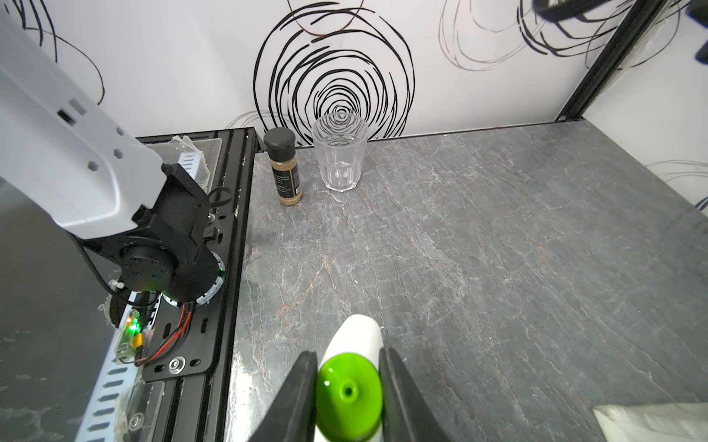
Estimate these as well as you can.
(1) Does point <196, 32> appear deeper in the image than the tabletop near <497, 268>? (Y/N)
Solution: Y
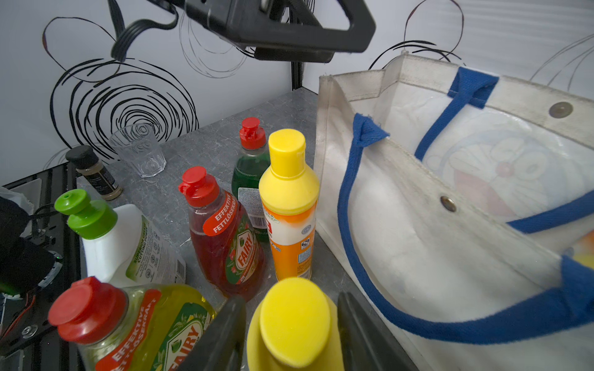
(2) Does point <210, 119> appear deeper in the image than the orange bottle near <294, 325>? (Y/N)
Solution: Y
